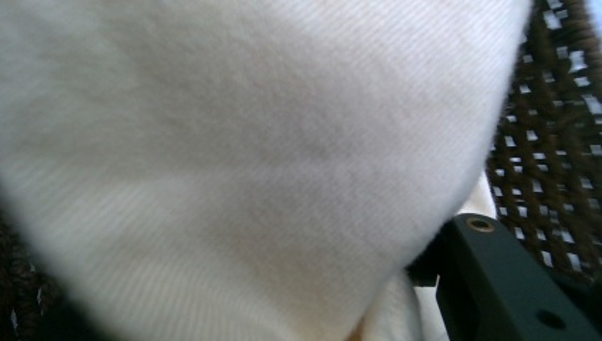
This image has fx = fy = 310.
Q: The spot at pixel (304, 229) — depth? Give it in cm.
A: 6.3 cm, roughly.
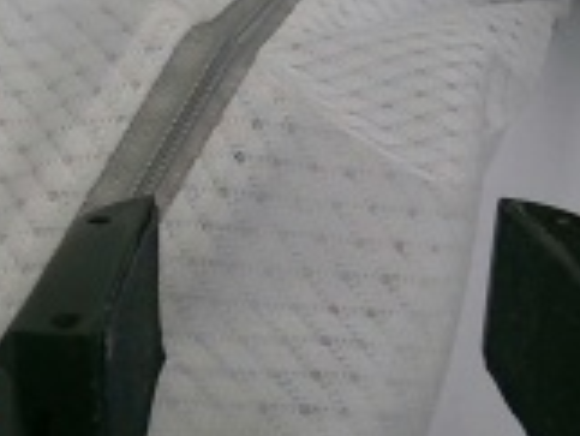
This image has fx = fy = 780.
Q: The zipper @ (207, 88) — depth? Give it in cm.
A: 17.4 cm, roughly.
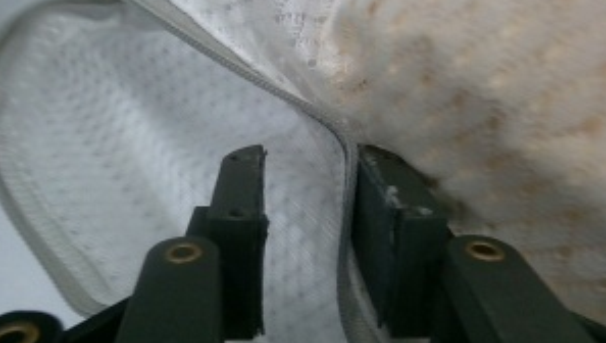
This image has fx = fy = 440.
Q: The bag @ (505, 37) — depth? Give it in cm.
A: 10.1 cm, roughly.
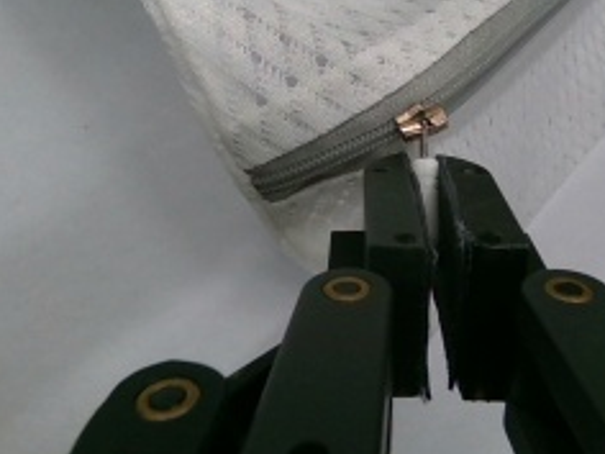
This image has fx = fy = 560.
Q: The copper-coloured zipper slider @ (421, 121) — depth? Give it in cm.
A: 12.6 cm, roughly.
